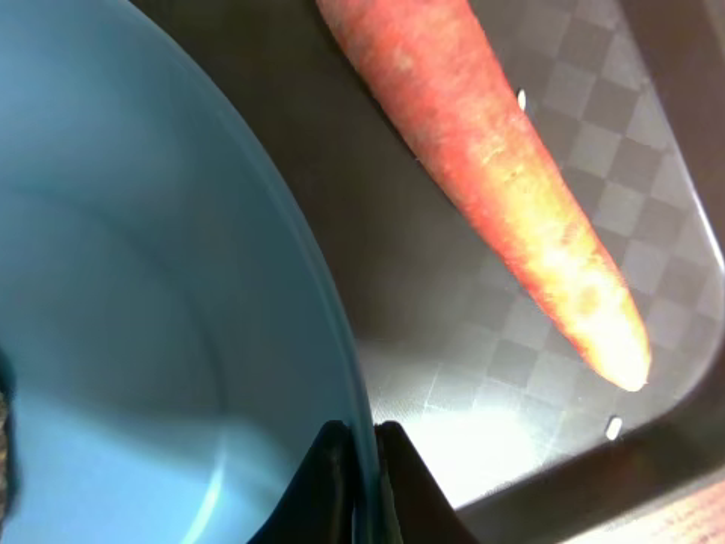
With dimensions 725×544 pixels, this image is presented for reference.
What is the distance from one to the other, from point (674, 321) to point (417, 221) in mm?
78

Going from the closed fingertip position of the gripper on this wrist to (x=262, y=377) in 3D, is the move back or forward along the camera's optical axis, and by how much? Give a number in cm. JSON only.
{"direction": "forward", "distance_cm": 2.0}

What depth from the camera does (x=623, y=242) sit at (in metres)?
0.135

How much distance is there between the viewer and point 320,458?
0.244 feet

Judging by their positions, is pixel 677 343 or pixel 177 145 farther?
pixel 677 343

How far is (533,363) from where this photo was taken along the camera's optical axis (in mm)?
137

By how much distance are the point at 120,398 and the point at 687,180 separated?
162 millimetres

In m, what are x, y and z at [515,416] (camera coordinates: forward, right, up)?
(0.138, 0.043, -0.041)

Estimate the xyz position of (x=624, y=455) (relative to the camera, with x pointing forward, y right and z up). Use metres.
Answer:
(0.137, 0.074, -0.052)

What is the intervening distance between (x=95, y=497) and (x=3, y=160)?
0.286ft

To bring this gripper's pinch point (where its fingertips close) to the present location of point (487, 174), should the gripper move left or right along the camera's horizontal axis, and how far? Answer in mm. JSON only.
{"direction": "right", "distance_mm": 29}

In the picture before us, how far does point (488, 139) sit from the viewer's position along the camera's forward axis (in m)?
0.109

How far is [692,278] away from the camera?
0.446ft

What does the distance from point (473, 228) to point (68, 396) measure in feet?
0.374

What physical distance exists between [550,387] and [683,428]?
0.039m

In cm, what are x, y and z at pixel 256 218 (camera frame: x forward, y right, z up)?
(10.3, -2.2, 1.1)

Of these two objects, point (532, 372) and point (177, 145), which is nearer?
point (177, 145)

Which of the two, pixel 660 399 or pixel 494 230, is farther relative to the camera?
pixel 660 399

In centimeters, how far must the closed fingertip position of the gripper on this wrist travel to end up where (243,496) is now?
4.6

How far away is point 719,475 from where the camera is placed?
0.414 feet

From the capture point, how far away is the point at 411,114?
0.111 metres

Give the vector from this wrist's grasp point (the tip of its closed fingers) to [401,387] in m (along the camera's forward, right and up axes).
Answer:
(0.041, 0.012, 0.002)

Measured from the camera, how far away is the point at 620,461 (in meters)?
0.137

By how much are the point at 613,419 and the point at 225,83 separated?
0.465 ft

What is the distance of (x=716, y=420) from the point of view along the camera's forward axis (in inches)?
5.20
